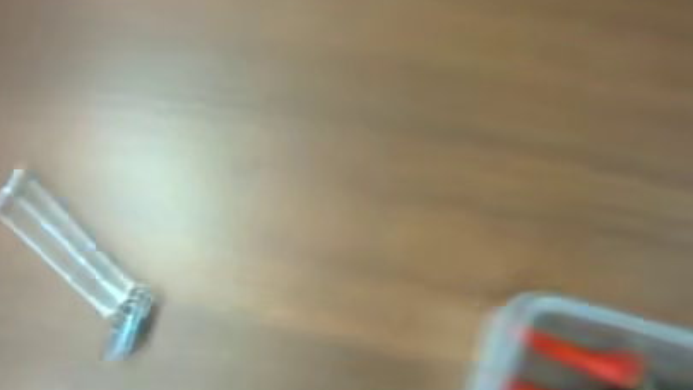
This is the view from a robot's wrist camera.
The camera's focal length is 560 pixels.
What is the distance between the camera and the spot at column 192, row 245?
37.5 cm.

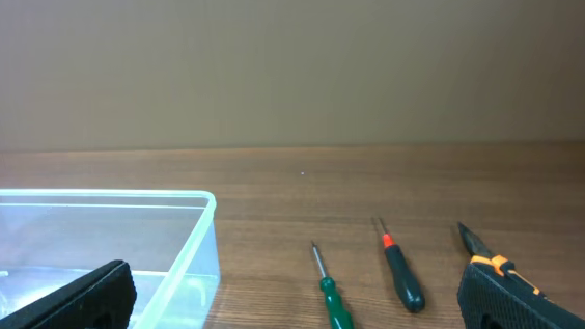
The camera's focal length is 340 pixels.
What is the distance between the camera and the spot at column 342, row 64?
57.2 cm.

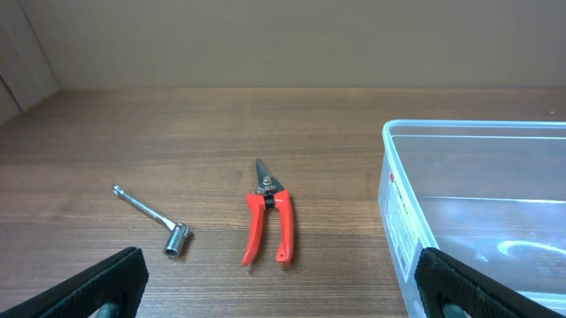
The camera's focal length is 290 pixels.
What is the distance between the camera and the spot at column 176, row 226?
30.4 cm.

